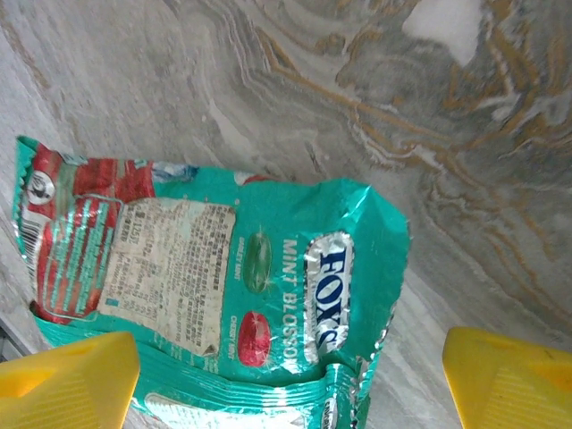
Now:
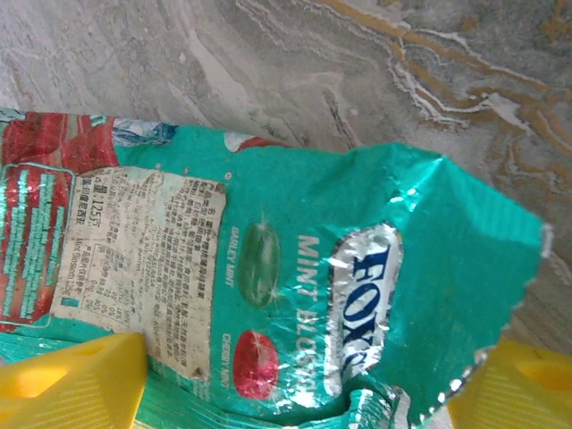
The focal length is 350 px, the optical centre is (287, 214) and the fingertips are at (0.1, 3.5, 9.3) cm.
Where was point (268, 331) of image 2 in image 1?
[263, 310]
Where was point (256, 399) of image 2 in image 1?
[254, 367]
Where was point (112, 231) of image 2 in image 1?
[147, 247]
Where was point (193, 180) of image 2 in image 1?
[212, 206]
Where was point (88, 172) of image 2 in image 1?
[133, 202]
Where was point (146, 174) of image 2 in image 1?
[175, 203]
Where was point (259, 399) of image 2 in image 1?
[256, 366]
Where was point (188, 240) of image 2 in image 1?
[207, 248]
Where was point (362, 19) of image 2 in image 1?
[329, 95]
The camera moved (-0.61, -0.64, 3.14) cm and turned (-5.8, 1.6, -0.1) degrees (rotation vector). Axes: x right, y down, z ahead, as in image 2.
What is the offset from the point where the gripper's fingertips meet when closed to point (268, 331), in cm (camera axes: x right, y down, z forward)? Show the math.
In image 1: (263, 310)
Lens distortion: small
Corrected for the turn = (263, 310) rotated by (5.8, -1.6, 0.1) degrees = (254, 273)
Disparity in y = 273 - 331 = -58 px
Pixels from centre = 273 - 214 = 59 px
Depth = (focal length * move down - pixels from centre * move ahead) / disparity = (350 * (-0.64) - 59 * 3.14) / (-58) = (-224 - 185.26) / (-58) = -409.26 / (-58) = 7.1 cm
Right of the camera = (x - centre x) * depth / focal length = (268 - 287) * 7.1 / 350 = -0.4 cm
Down from the camera = (y - centre y) * depth / focal length = (331 - 214) * 7.1 / 350 = 2.4 cm
From the fingertips = (right, down, depth) - fingertips = (-0.4, 2.4, 7.1) - (0.1, 3.5, 9.3) = (-0.5, -1.1, -2.2) cm
Would closing now pinch that exact spot? no
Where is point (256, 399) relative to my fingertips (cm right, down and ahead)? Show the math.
In image 1: (254, 367)
Lens distortion: small
Corrected for the turn = (254, 367) rotated by (5.8, -1.6, 0.1) degrees = (245, 327)
Disparity in y = 327 - 399 = -72 px
Pixels from centre = 327 - 214 = 113 px
Depth = (focal length * move down - pixels from centre * move ahead) / disparity = (350 * (-0.64) - 113 * 3.14) / (-72) = (-224 - 354.82) / (-72) = -578.82 / (-72) = 8.0 cm
Right of the camera = (x - centre x) * depth / focal length = (256 - 287) * 8.0 / 350 = -0.7 cm
Down from the camera = (y - centre y) * depth / focal length = (399 - 214) * 8.0 / 350 = 4.2 cm
From the fingertips = (right, down, depth) - fingertips = (-0.7, 4.2, 8.0) - (0.1, 3.5, 9.3) = (-0.8, 0.7, -1.3) cm
Would closing now pinch that exact spot? yes
